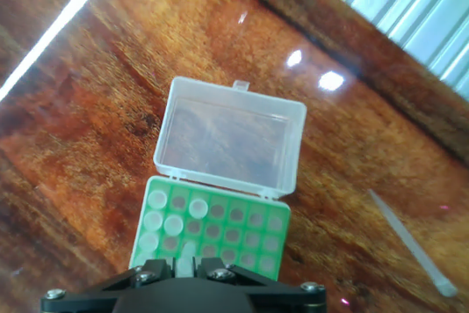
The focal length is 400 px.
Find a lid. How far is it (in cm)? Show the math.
Position in the image: (229, 141)
Endpoints: (163, 119), (299, 149)
Size in the image = sqrt((299 - 163)^2 + (149 - 119)^2) = 139 px
Real size: about 13.9 cm
Distance = focal length * real size / size in the image = 400 * 13.9 / 139 = 40.0 cm
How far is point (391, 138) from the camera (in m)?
0.470
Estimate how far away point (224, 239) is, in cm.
33.4
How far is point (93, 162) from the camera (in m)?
0.470
